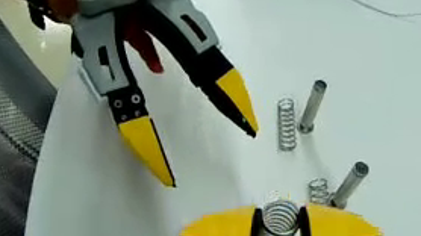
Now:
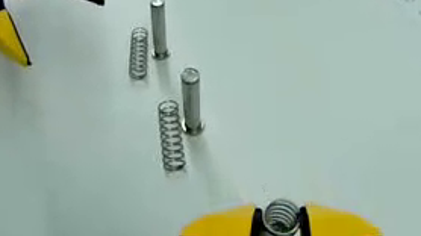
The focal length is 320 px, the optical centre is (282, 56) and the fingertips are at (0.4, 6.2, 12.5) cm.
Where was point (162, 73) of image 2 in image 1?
[309, 147]
